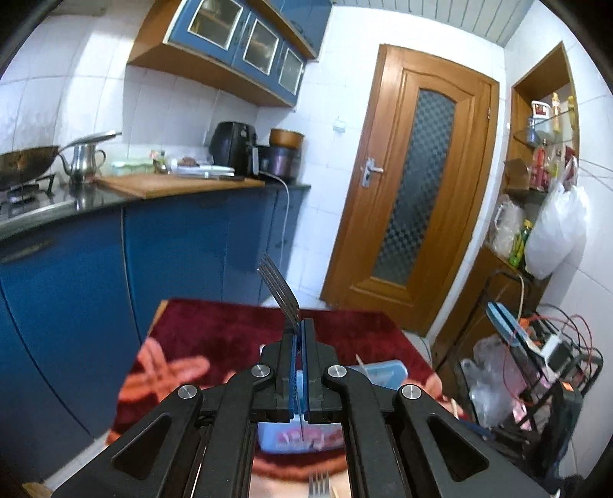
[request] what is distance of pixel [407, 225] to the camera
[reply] 53.1 inches
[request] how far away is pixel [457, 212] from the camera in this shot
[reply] 47.9 inches
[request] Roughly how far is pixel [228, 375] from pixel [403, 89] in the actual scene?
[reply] 63.0 inches
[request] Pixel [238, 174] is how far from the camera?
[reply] 43.6 inches
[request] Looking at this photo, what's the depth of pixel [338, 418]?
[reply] 2.6 inches
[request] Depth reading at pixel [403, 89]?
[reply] 41.4 inches
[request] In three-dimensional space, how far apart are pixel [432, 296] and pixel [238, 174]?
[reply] 56.0 inches
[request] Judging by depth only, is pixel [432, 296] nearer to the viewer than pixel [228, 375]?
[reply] No
